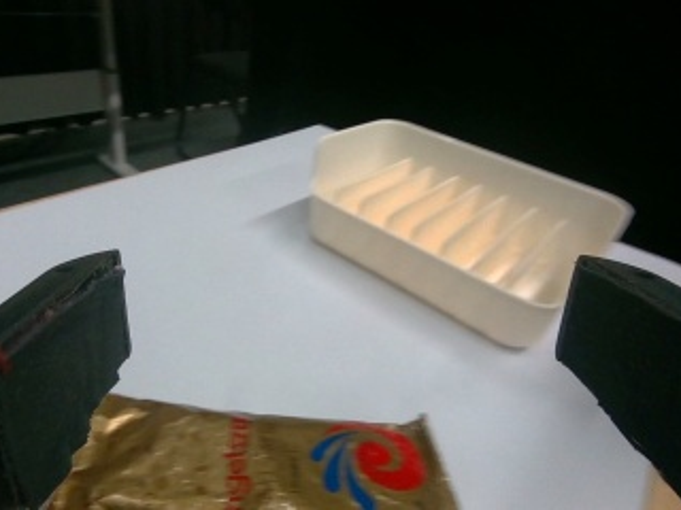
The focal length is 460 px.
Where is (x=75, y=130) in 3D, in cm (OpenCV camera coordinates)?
(-122.1, -57.5, 202.2)

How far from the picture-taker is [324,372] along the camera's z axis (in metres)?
0.30

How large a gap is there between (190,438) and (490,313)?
0.735ft

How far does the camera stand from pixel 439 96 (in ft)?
3.51

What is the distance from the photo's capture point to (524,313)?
0.33 m

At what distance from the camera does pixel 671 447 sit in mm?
75

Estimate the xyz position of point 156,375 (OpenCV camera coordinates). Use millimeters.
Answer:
(-112, 73, 272)

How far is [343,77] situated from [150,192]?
959 mm

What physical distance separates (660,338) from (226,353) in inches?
10.23

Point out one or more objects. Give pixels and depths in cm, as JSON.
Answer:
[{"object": "packet", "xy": [275, 464], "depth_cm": 21.4}]

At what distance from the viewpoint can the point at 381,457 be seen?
0.23 metres

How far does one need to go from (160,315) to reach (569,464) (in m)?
0.27

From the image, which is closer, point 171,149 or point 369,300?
point 369,300

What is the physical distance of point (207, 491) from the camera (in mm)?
197

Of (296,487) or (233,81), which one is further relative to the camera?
(233,81)

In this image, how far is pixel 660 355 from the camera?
3.00 inches

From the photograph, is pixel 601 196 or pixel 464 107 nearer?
pixel 601 196

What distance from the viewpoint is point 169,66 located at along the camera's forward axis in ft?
7.36
